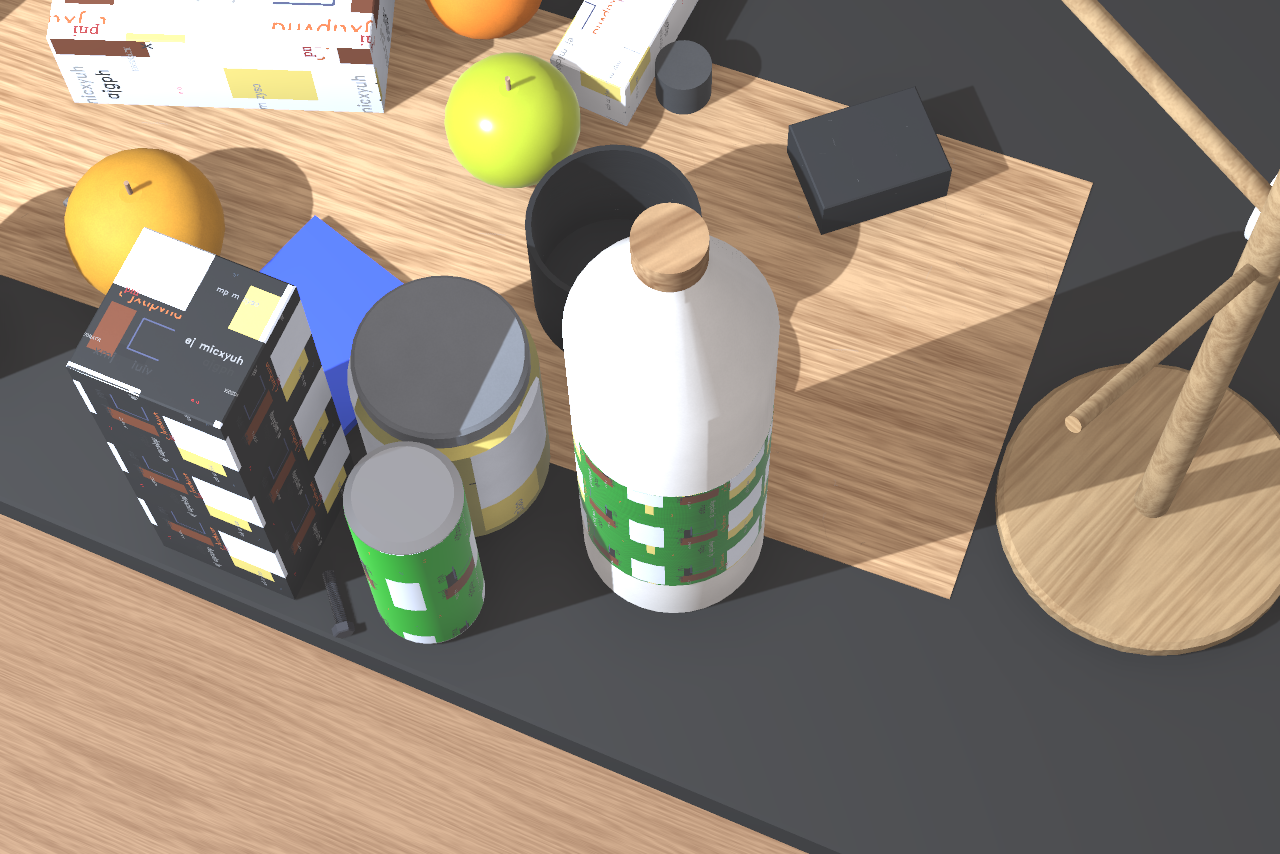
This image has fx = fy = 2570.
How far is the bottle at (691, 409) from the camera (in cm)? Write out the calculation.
Real size ≈ 8.5 cm
Edge pixels: (569, 400), (772, 415)
Size in pixels = √((772 − 569)² + (415 − 400)²) = 204 px
Distance from the camera = focal length × real size ÷ size in pixels = 2570 × 8.5 ÷ 204 = 107.1 cm
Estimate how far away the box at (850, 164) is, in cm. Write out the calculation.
Real size ≈ 7.3 cm
Edge pixels: (799, 181), (937, 138)
Size in pixels = √((937 − 799)² + (181 − 138)²) = 145 px
Distance from the camera = focal length × real size ÷ size in pixels = 2570 × 7.3 ÷ 145 = 129.4 cm
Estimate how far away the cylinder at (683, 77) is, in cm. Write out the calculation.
Real size ≈ 3.8 cm
Edge pixels: (683, 40), (683, 114)
Size in pixels = 114 − 40 = 74 px
Distance from the camera = focal length × real size ÷ size in pixels = 2570 × 3.8 ÷ 74 = 132.0 cm
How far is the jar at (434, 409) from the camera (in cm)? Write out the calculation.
Real size ≈ 8.4 cm
Edge pixels: (358, 425), (542, 388)
Size in pixels = √((542 − 358)² + (425 − 388)²) = 188 px
Distance from the camera = focal length × real size ÷ size in pixels = 2570 × 8.4 ÷ 188 = 114.8 cm
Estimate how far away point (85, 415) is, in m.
1.281
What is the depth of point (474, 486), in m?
1.186
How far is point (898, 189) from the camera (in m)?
1.293
